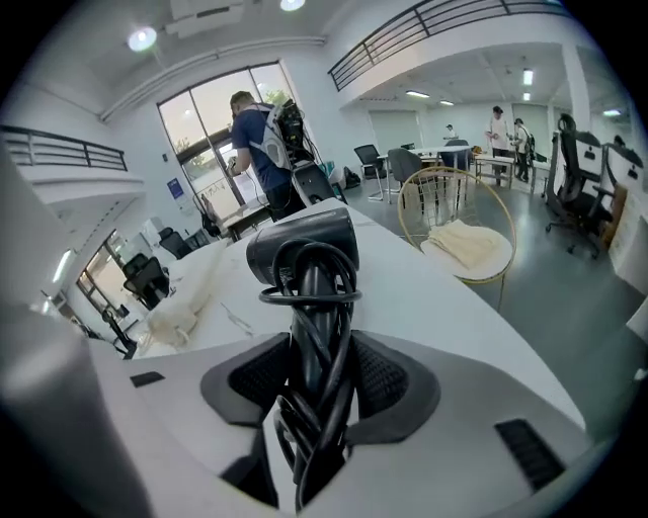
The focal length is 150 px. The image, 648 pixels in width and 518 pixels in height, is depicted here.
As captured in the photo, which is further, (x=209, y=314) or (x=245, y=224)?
(x=245, y=224)

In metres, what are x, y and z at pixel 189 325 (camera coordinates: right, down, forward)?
(-0.239, 0.128, 0.214)

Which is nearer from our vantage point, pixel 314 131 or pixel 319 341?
pixel 319 341

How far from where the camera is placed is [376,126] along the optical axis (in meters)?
4.082

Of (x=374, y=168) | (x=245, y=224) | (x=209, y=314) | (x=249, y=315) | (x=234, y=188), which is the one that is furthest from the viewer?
(x=234, y=188)

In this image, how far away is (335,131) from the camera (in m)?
3.813

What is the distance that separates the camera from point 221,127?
281.0 centimetres

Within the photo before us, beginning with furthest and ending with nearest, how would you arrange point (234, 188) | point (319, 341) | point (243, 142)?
point (234, 188) → point (243, 142) → point (319, 341)

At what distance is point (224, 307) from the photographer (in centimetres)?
24.3

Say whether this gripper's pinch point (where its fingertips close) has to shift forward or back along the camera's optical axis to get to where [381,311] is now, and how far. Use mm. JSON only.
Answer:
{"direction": "forward", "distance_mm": 35}

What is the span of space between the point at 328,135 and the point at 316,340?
5.163m

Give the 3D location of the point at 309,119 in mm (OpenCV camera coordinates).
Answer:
(-325, -3793, 3451)

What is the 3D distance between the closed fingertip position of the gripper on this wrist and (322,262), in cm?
4.9

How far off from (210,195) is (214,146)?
4.278 ft

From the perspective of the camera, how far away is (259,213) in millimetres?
1371

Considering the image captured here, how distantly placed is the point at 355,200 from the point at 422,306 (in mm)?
3105

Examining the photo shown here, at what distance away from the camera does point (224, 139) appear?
2.963 meters

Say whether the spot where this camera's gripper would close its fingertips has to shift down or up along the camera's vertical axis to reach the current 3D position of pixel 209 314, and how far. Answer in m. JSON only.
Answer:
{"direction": "down", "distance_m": 0.058}

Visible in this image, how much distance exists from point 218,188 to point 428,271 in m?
4.595

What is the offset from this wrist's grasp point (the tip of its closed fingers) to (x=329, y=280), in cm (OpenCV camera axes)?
(1.3, -3.5, 0.3)

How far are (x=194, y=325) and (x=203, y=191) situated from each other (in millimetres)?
4446

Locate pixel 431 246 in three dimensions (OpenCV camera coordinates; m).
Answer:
(0.477, -0.039, 0.575)

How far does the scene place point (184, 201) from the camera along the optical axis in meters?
2.912

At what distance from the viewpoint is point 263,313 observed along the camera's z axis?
7.83 inches

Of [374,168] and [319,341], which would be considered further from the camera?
[374,168]

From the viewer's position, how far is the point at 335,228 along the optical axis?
120mm

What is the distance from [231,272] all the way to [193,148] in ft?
15.389
